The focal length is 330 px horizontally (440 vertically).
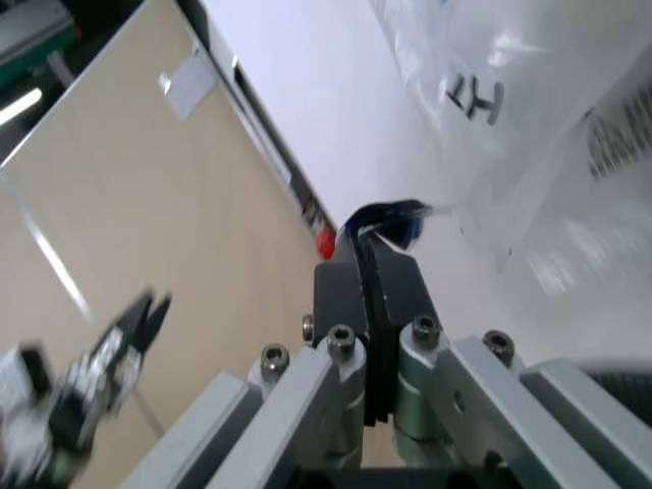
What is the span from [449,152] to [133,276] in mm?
1923

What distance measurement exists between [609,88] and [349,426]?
0.289 m

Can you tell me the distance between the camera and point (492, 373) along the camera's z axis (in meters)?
0.070

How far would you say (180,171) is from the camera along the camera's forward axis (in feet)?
6.747

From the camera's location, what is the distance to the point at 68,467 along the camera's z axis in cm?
28.6

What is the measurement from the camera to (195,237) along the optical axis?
2043 mm

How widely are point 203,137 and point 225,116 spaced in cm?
17.7

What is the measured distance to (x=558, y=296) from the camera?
42.1 centimetres

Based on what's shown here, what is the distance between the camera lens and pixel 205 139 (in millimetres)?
2108

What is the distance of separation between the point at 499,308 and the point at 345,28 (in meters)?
0.407

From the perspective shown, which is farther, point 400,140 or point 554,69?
point 400,140

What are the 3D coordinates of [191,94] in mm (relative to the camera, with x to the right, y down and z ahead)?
(-849, -735, 2100)

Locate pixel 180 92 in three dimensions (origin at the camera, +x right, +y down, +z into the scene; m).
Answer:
(-0.907, -0.739, 2.083)

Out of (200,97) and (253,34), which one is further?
(200,97)

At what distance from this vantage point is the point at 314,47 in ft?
1.948

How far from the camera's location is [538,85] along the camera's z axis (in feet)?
0.906

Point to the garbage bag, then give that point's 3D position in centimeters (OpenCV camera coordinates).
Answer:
(530, 122), at (18.5, -8.4, 29.3)

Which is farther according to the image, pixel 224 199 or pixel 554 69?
pixel 224 199
